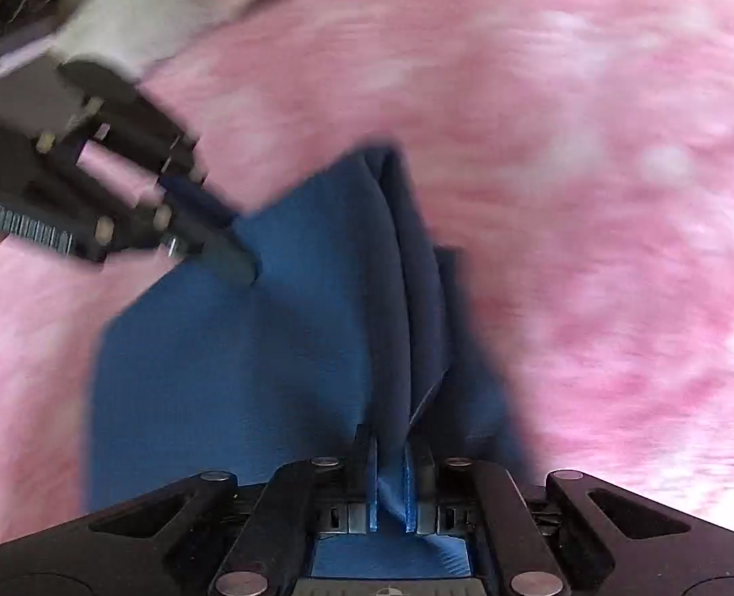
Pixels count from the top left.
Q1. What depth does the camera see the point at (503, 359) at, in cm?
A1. Approximately 20.3 cm.

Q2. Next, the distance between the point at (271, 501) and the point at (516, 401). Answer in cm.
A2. It's about 13.4 cm.

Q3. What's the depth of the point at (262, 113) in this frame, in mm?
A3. About 381 mm from the camera.

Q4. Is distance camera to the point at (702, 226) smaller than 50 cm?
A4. yes

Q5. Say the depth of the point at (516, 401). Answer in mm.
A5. 192 mm from the camera.

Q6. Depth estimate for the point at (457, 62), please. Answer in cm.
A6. The point at (457, 62) sits about 30.9 cm away.

